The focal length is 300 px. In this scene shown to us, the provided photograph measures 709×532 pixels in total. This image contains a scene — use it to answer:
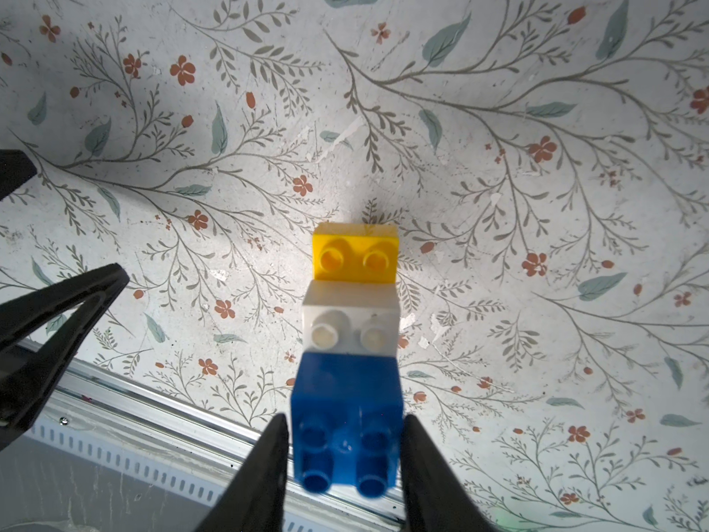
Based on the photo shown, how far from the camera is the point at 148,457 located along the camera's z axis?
0.326 metres

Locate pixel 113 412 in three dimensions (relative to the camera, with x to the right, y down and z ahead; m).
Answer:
(-0.254, 0.144, 0.310)

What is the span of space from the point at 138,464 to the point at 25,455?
0.474ft

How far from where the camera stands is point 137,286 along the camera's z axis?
255mm

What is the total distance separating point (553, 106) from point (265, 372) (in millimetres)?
293

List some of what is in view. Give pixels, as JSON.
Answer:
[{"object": "white building block", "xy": [348, 322]}]

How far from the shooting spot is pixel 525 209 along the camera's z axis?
21.2cm

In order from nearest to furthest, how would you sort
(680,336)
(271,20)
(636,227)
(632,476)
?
(271,20), (636,227), (680,336), (632,476)

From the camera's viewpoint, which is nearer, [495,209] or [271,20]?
[271,20]

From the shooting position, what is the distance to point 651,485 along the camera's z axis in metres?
0.288

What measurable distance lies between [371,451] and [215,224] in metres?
0.202

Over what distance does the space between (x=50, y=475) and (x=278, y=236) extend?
16.31 inches

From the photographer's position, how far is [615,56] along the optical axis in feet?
0.586

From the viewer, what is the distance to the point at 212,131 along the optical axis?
0.683 feet

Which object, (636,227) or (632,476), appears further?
(632,476)

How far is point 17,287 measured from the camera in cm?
26.5

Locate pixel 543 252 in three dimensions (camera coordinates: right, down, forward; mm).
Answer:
(138, -9, 221)

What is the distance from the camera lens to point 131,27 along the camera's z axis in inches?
7.45
